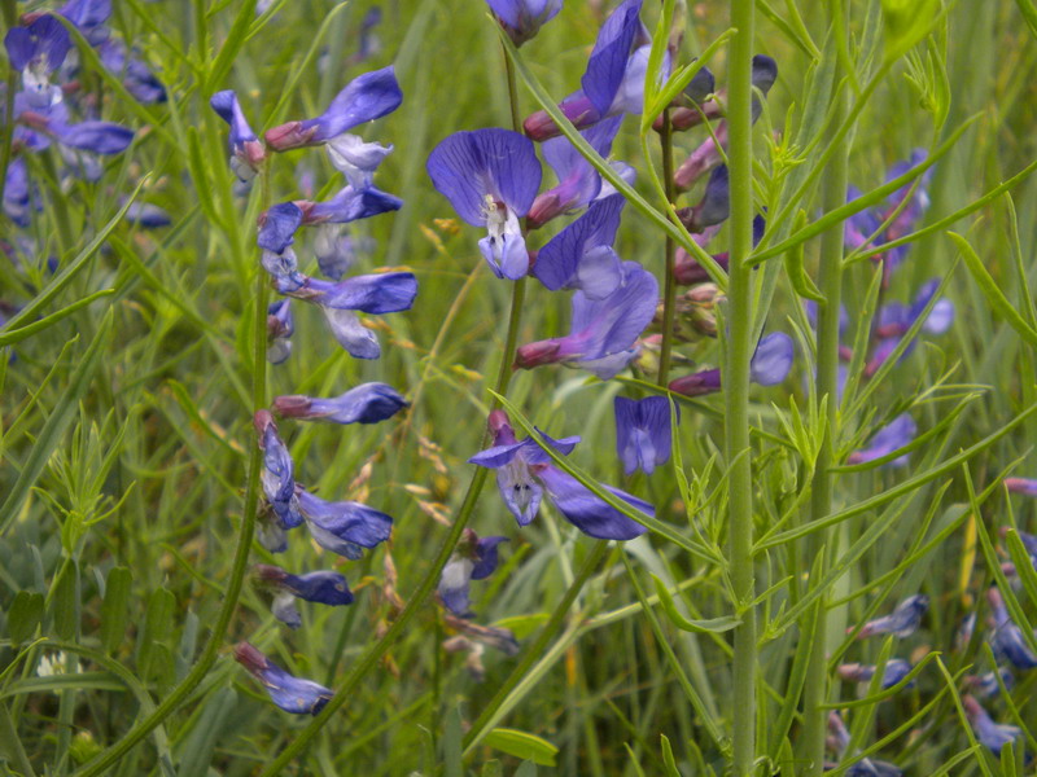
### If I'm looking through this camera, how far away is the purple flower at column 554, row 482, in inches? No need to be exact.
11 in.

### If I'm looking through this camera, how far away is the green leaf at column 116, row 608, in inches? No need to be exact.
12 in.

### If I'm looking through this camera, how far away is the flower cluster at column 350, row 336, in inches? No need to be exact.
11 in.

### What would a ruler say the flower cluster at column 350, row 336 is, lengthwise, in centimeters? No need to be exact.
10 cm.

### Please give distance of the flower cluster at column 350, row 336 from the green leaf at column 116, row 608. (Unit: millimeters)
68 mm.

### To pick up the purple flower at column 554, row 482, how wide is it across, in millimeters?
16 mm.

